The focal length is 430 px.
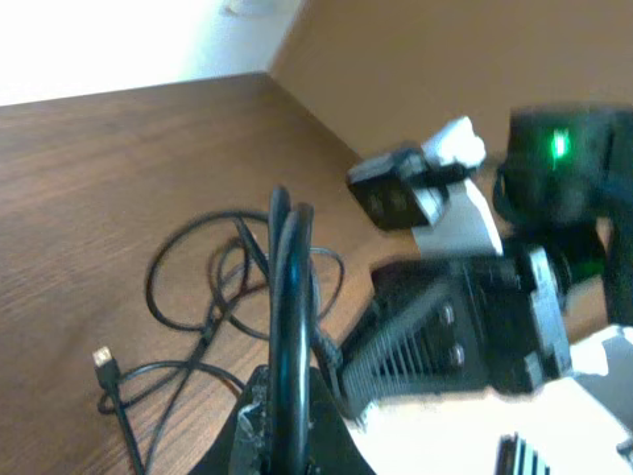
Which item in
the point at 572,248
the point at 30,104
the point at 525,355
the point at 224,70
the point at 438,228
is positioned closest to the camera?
the point at 525,355

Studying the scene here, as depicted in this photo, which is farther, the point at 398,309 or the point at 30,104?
the point at 30,104

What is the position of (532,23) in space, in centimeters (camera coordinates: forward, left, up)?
(71.5, -35.3, 35.1)

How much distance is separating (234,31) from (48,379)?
63.7 cm

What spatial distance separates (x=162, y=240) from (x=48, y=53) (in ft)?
0.86

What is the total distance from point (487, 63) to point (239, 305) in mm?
612

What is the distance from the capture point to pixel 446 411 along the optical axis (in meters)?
0.56

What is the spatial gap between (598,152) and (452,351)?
0.443 feet

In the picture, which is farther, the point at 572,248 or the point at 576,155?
the point at 572,248

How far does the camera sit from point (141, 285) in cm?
43.8

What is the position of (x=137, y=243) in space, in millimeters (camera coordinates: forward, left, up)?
(468, 200, -7)

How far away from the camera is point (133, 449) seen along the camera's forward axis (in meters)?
0.34

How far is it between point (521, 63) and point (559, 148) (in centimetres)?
60.1

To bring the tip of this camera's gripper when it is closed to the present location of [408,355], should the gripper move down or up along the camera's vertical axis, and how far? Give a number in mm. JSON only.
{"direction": "down", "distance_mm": 21}

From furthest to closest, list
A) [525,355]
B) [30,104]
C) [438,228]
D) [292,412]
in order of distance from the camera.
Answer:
[30,104] > [438,228] > [525,355] > [292,412]

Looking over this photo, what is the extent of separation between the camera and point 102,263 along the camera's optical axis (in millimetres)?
428

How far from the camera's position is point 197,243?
51.6cm

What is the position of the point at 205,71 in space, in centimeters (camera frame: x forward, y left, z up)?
(76.7, 20.3, 30.1)

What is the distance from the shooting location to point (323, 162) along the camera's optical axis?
2.691ft

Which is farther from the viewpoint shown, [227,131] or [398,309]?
[227,131]

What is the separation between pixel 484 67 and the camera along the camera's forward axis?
77.0 cm

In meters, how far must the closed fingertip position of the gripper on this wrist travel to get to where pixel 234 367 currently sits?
0.36

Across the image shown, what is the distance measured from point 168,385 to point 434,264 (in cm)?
28.4

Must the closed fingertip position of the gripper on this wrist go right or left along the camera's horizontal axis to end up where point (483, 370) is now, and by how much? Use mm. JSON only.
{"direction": "right", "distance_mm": 87}

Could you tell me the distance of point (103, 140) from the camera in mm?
543

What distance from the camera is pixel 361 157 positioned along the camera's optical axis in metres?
0.93

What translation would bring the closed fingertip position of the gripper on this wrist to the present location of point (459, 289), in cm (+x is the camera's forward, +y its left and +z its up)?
(11.3, -7.4, 0.9)
